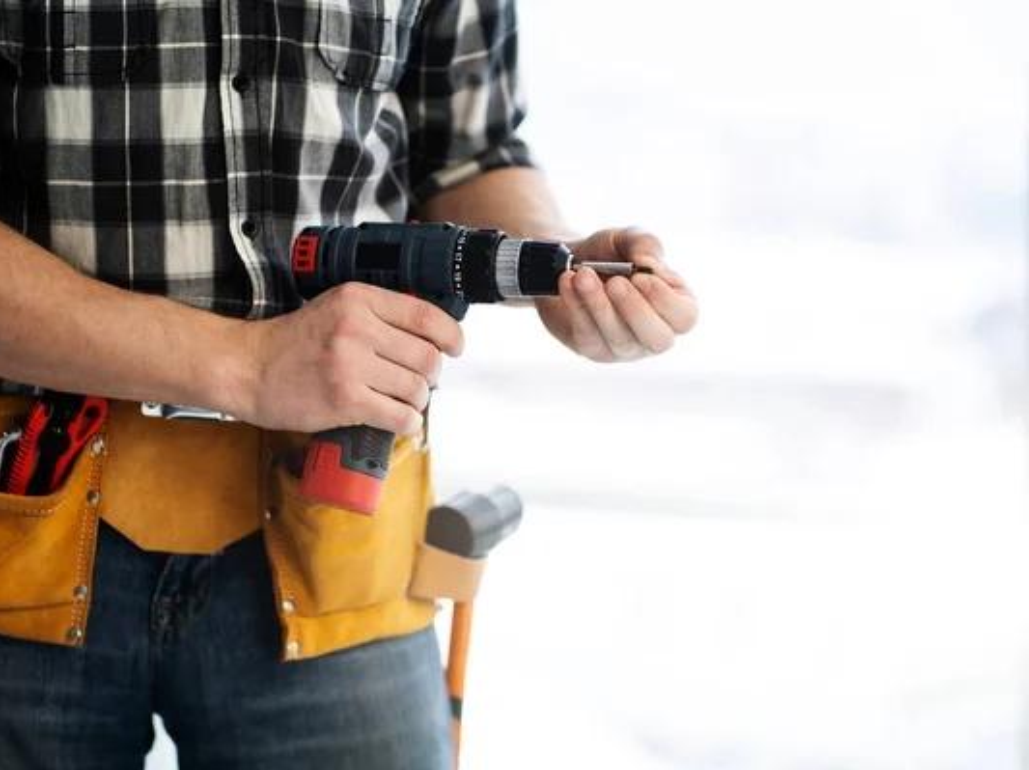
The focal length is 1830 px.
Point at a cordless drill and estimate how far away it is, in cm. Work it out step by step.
Pixel: (431, 280)
Edge pixels: (304, 493), (473, 230)
Apparent size = √((473 - 304)² + (493 - 230)²) = 313 px
True size ≈ 23.0 cm
Depth = focal length · true size / apparent size = 1830 · 23.0 / 313 = 134.5 cm
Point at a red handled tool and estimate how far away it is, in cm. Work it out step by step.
Pixel: (53, 440)
Edge pixels: (14, 495), (87, 396)
Apparent size = √((87 - 14)² + (495 - 396)²) = 123 px
True size ≈ 9.3 cm
Depth = focal length · true size / apparent size = 1830 · 9.3 / 123 = 138.4 cm
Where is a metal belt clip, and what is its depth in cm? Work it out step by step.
Pixel: (182, 413)
Edge pixels: (141, 408), (234, 419)
Apparent size = √((234 - 141)² + (419 - 408)²) = 94 px
True size ≈ 7.1 cm
Depth = focal length · true size / apparent size = 1830 · 7.1 / 94 = 138.2 cm
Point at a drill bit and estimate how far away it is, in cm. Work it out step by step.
Pixel: (612, 269)
Edge pixels: (572, 265), (653, 271)
Apparent size = √((653 - 572)² + (271 - 265)²) = 81 px
True size ≈ 6.0 cm
Depth = focal length · true size / apparent size = 1830 · 6.0 / 81 = 135.6 cm
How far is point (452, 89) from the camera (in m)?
1.553
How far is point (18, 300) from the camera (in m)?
1.297
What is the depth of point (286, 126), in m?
1.411
